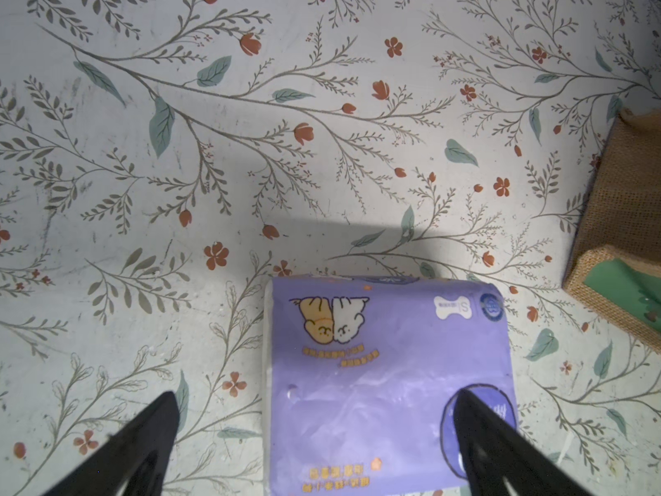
### How far back from the lens is the point at (608,168) (cm)? Roughly is fine. Say it as you would aloud.
twenty-six centimetres

### How far back from the lens is the point at (458,206) (cm)? Roughly is fine. Say it as you would aloud.
twenty-three centimetres

### How far back from the lens is the point at (50,121) (cm)? Roughly is fine. Say it as you would aloud.
seventeen centimetres

### How far back from the lens is the point at (188,363) (cm)? Roughly is fine. Say it as you would aloud.
seventeen centimetres

### How far back from the lens is the point at (625,352) (cm)? Roughly is fine. Say it as you would aloud.
twenty-five centimetres

### How far back from the lens is the point at (578,279) (cm)? Roughly is fine. Say it as you would aloud.
twenty-four centimetres

